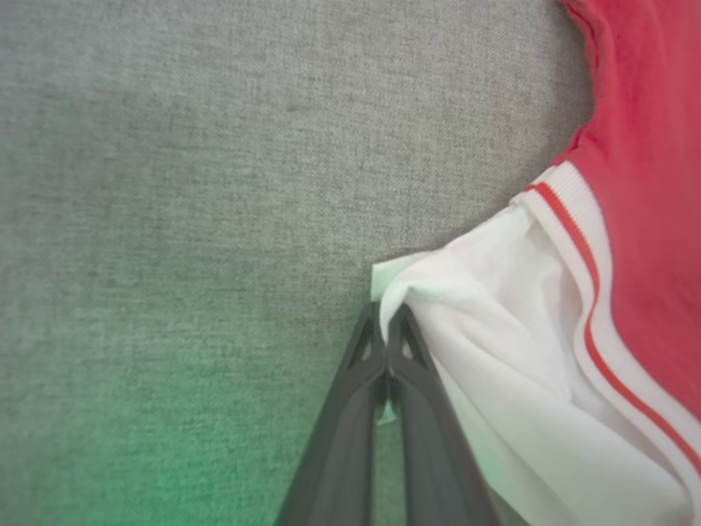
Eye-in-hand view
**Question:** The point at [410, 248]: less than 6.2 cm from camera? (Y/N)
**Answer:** N

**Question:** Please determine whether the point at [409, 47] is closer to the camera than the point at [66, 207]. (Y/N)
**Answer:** N

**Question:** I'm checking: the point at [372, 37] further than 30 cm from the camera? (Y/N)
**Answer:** N

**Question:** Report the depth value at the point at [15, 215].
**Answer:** 8.7 cm

